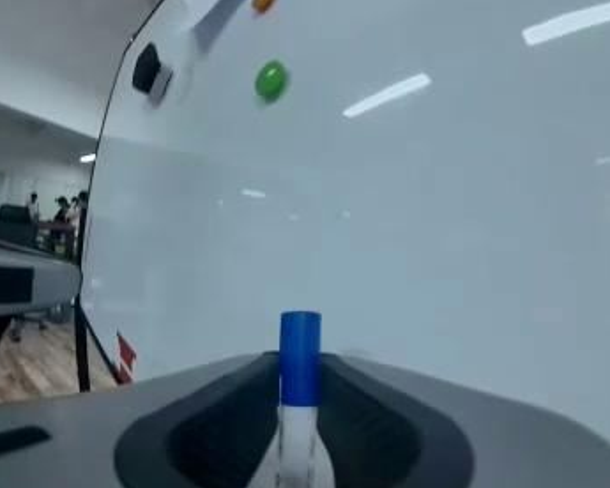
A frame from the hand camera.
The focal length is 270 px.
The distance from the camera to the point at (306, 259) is 163 millimetres.
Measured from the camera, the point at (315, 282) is 158 millimetres away.
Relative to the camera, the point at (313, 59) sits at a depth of 168 millimetres.
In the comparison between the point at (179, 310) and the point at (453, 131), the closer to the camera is the point at (453, 131).
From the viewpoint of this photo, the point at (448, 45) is 112 millimetres away.
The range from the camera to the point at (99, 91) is 2926 millimetres.
